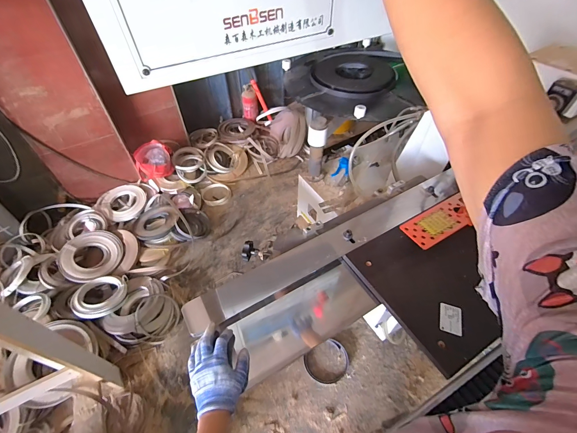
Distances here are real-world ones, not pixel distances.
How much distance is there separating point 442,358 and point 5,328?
1093 millimetres

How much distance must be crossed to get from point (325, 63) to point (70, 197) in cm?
161.6

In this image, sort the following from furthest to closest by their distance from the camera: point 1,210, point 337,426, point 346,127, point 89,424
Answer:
1. point 346,127
2. point 1,210
3. point 337,426
4. point 89,424

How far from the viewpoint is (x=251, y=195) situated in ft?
5.883

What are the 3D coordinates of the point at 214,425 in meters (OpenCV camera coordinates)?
(-0.113, 0.317, 0.426)

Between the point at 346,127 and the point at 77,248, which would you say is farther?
the point at 346,127

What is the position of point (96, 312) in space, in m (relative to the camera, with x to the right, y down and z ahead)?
(-0.903, 0.448, 1.303)

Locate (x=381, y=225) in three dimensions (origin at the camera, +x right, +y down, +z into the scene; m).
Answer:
(0.225, 0.021, 0.706)

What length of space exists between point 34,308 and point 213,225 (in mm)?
905

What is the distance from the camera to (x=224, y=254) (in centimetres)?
159.8

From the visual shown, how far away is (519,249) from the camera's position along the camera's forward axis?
206 millimetres

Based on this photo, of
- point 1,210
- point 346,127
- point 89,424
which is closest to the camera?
point 89,424

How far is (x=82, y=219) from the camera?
5.180 feet

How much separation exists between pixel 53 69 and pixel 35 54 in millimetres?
83

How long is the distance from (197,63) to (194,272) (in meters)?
1.269

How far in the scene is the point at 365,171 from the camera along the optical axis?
1.229 metres

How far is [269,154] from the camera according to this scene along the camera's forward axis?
1.985 meters

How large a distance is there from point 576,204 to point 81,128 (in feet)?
6.267

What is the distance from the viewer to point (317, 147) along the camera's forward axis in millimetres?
1095

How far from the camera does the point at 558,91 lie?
0.547 m

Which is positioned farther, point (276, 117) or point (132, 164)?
point (276, 117)

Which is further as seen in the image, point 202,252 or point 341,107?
point 202,252

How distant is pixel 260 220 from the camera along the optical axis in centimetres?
173.7
